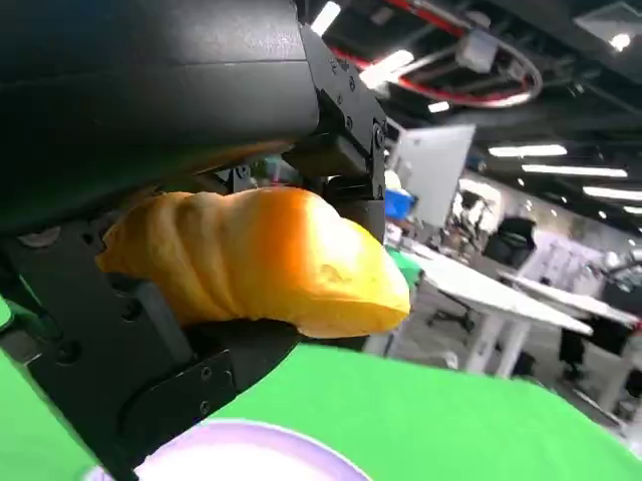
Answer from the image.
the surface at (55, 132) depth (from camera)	0.05 m.
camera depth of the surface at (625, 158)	4.60 m.
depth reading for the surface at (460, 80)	5.12 m.
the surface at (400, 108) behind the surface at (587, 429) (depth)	5.40 m.
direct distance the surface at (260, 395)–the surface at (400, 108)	6.07 m.
